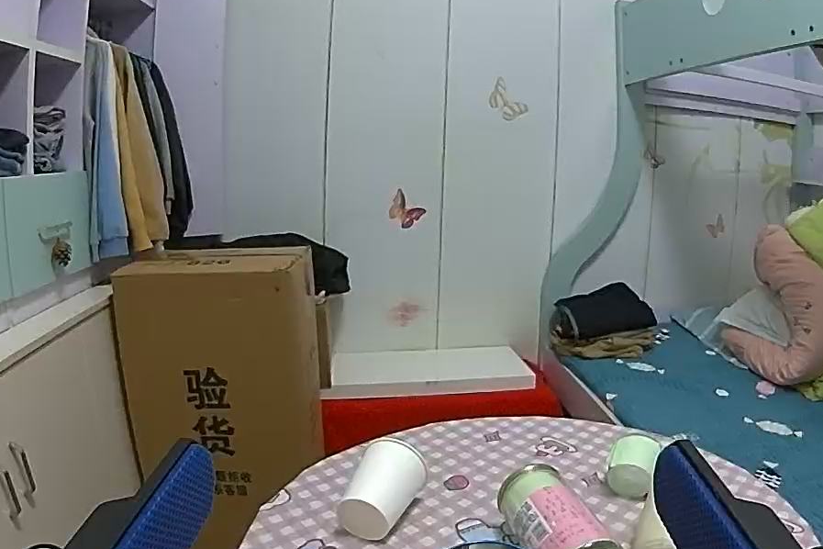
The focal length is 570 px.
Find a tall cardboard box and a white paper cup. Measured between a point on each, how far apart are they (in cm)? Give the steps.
Tall cardboard box: pixel (216, 330), depth ≈ 116.1 cm
White paper cup: pixel (389, 475), depth ≈ 51.5 cm
Difference in the image plane ≈ 43.9 cm
Depth difference = 116.1 - 51.5 = 64.6 cm
Straight-line distance = √(difference in the image plane² + depth difference²) = √(43.9² + 64.6²) = 78.1 cm
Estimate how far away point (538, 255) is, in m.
2.00
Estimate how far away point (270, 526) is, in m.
0.51
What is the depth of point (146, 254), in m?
1.38
